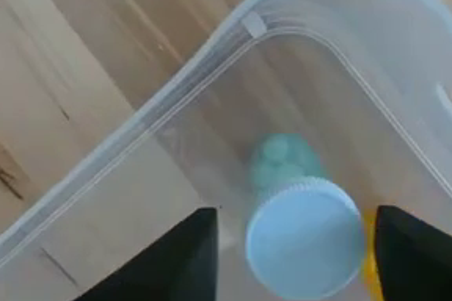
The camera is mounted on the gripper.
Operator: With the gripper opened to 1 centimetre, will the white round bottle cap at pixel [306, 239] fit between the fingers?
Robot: no
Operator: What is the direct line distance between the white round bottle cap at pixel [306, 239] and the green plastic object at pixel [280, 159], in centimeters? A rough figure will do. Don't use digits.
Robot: six centimetres
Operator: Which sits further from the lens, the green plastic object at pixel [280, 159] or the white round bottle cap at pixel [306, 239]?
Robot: the green plastic object
